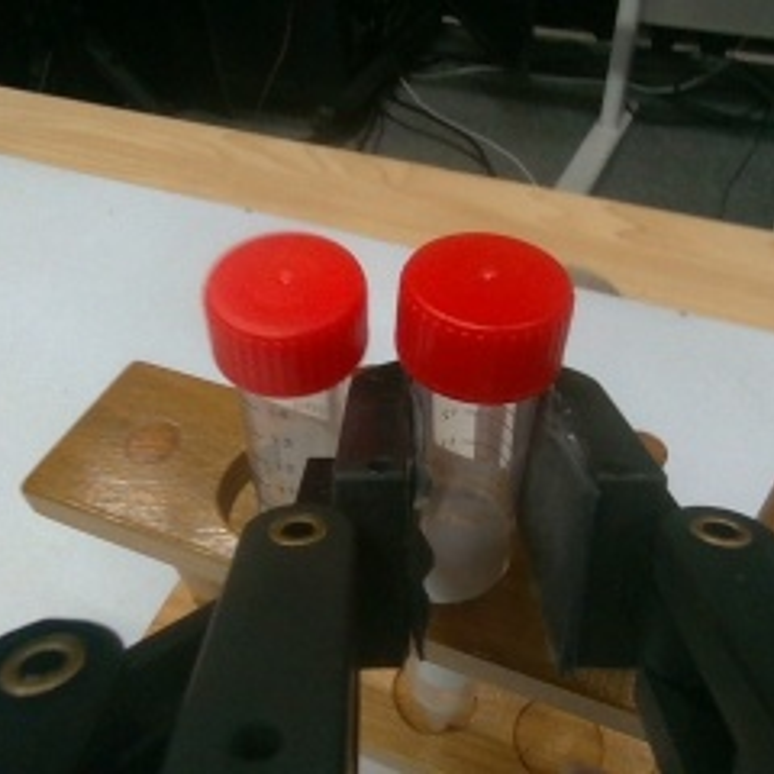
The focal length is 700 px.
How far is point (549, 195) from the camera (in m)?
0.365
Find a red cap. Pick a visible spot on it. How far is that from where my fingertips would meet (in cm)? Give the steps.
Where the fingertips would meet: pixel (453, 440), depth ~ 11.2 cm
Red cap: pixel (288, 282), depth ~ 8.8 cm
Forward = object depth - fingertip depth = 8.8 - 11.2 = -2.4 cm
Right of the fingertips ~ -2.3 cm
Down from the fingertips ~ -2.2 cm
Total distance = sqrt(forward**2 + right**2 + down**2) = sqrt((-2.4)**2 + (-2.3)**2 + (-2.2)**2) = 4.0 cm
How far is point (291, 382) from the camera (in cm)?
8.7
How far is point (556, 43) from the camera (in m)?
1.917
